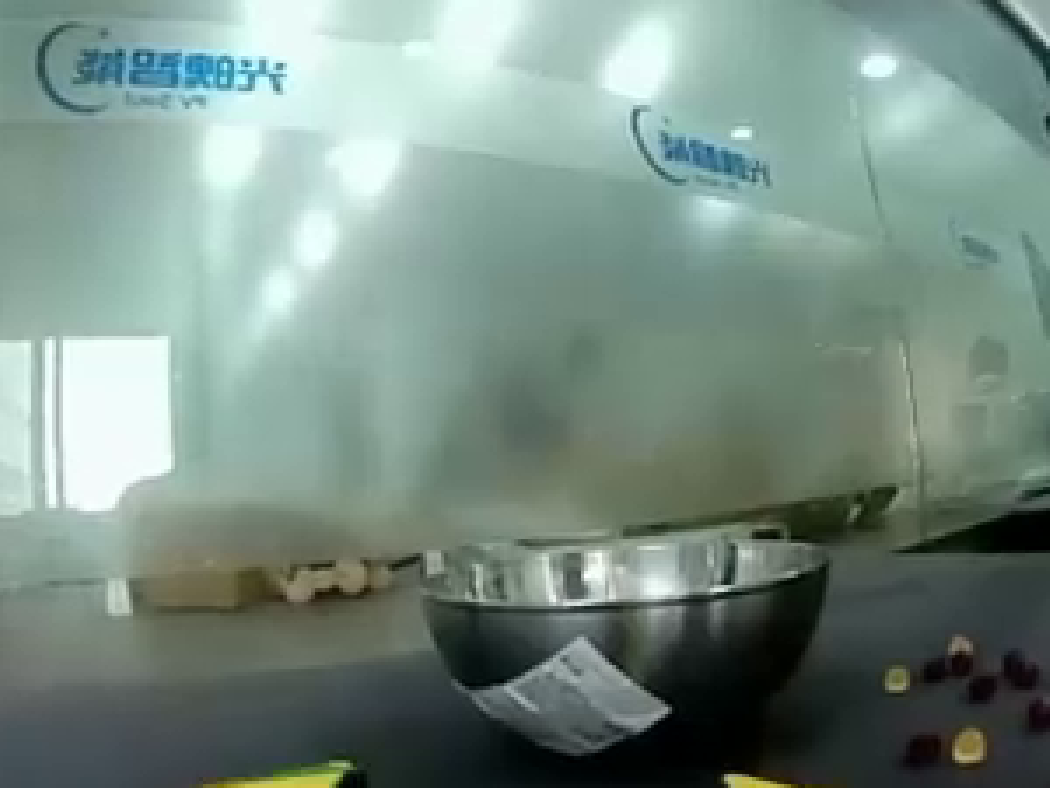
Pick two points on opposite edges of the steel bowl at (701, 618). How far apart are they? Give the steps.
True size ~ 16.2 cm
Edge pixels: (440, 651), (811, 637)
Size in pixels = sqrt((811 - 440)**2 + (651 - 637)**2) = 371 px
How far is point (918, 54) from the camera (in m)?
1.327
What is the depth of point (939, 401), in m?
1.191
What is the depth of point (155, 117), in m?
0.558
